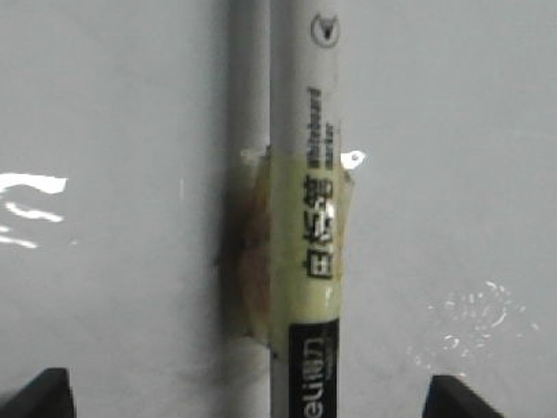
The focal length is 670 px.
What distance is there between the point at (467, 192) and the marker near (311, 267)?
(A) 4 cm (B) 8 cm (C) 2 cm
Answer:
(B)
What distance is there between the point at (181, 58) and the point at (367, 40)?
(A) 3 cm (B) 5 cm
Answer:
(B)
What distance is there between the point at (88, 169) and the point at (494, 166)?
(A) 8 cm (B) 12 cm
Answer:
(B)
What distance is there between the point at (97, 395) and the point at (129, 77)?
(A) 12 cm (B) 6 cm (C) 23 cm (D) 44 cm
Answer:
(B)
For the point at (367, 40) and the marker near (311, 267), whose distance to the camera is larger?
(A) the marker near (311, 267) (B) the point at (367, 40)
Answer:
(B)
